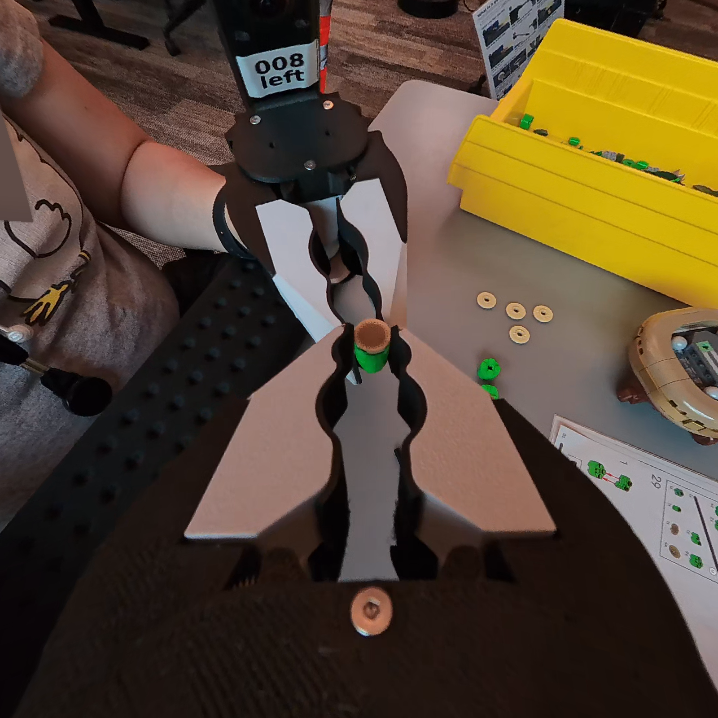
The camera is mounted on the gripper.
the surface at [586, 436] camera distance - 268 millimetres
depth reading for the surface at [161, 511] - 70 millimetres
camera-to-surface at [337, 492] distance - 73 millimetres
the surface at [155, 101] vs the surface at [432, 689] closest - the surface at [432, 689]
depth at the surface at [108, 438] - 254 millimetres
lens-to-surface at [317, 444] distance - 83 millimetres
